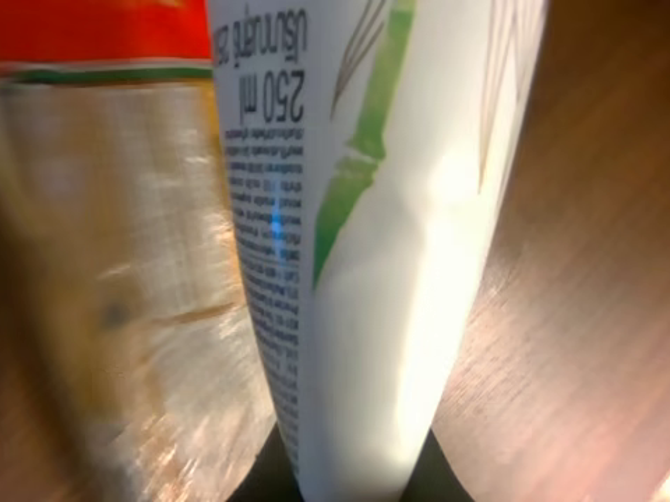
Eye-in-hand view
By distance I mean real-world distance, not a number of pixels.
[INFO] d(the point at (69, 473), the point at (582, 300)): 32.7 centimeters
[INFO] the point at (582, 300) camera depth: 32.0 centimeters
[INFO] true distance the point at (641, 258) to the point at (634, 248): 1.2 centimeters
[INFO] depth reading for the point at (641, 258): 33.9 centimeters
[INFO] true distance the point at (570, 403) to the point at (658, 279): 12.4 centimeters
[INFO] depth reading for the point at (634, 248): 33.4 centimeters
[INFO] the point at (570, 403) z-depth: 33.2 centimeters
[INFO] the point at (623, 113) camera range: 30.9 centimeters
